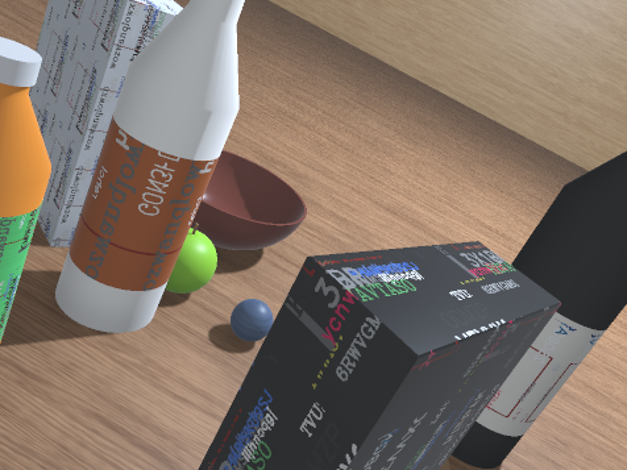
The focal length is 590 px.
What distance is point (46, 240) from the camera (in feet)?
1.668

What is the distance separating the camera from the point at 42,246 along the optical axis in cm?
49.8

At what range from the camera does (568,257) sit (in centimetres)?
42.5

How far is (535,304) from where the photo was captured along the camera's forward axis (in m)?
0.307

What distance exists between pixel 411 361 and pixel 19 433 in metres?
0.251

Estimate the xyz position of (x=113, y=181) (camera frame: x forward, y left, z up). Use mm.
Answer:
(396, 132, 36)

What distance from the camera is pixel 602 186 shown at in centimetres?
41.8

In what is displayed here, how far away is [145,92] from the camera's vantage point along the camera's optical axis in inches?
14.59

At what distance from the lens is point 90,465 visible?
343 millimetres

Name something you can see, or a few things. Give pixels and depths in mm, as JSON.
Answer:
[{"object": "box", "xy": [360, 396], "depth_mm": 224}]

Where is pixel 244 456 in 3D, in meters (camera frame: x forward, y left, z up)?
(0.267, 0.031, -0.099)

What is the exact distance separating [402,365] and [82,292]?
294mm

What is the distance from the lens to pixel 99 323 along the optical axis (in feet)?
1.437
